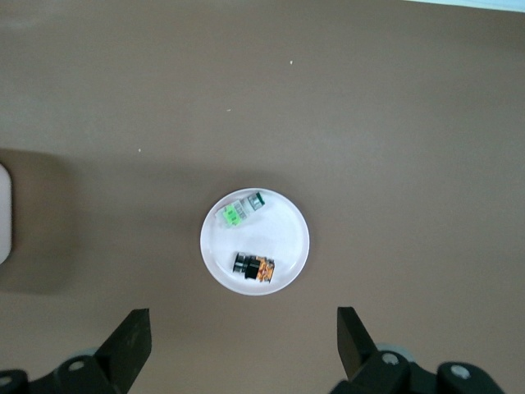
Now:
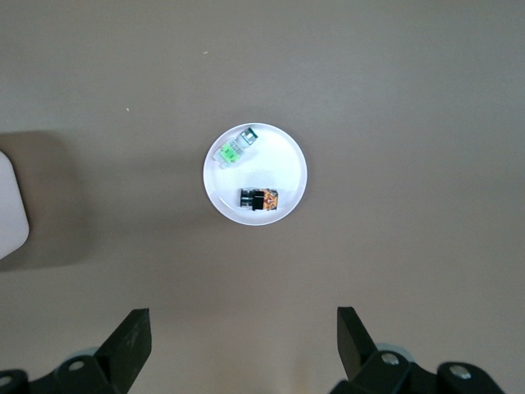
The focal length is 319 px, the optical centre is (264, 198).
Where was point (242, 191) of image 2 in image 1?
[238, 256]
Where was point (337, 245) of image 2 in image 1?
[327, 330]
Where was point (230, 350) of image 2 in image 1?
out of view
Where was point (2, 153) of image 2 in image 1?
[5, 168]
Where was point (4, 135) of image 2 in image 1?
[12, 152]
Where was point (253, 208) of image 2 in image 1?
[246, 276]
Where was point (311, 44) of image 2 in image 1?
[336, 122]
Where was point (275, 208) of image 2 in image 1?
[269, 280]
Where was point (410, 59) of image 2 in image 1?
[435, 155]
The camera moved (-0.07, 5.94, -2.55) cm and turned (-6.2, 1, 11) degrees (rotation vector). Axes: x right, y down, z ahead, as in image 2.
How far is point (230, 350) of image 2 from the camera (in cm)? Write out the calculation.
In image 1: out of view, so can't triangulate
Depth: about 66.4 cm
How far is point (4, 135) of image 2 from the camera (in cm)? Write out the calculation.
In image 1: (12, 152)
Lens distortion: small
Without the rotation = (12, 152) rotated by (6.2, -1, -11) degrees = (-8, 167)
Shift in y = 167 - 135 = 32 px
Pixels from centre = 167 - 198 = -31 px
Depth = (focal length * move down - pixels from centre * move ahead) / shift = (319 * 5.94 - (-31) * (-2.55)) / 32 = (1894.86 - 79.05) / 32 = 1815.81 / 32 = 56.7 cm
